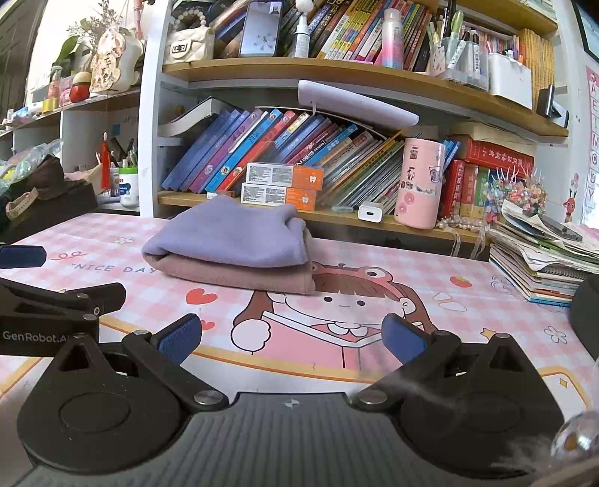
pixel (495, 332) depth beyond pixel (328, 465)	20.6 centimeters
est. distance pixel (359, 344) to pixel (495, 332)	17.0 centimeters
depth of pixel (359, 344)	23.0 centimeters
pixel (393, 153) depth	51.2 centimeters
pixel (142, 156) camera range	50.2 centimeters
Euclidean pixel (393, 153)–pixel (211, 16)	49.4 centimeters
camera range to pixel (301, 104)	49.7 centimeters
